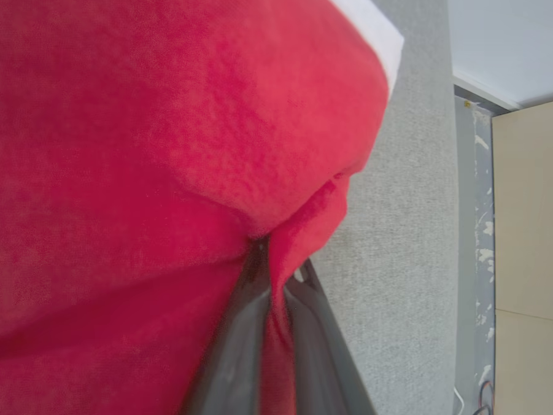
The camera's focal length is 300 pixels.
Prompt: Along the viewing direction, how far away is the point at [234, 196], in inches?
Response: Around 4.0 in

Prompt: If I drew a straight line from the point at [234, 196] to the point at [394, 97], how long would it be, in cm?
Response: Around 11.9 cm

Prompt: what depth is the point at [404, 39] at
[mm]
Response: Around 182 mm

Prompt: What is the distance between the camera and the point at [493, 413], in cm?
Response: Around 74.4 cm

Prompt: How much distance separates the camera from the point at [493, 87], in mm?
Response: Around 686 mm

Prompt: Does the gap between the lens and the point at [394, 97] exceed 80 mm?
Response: Yes

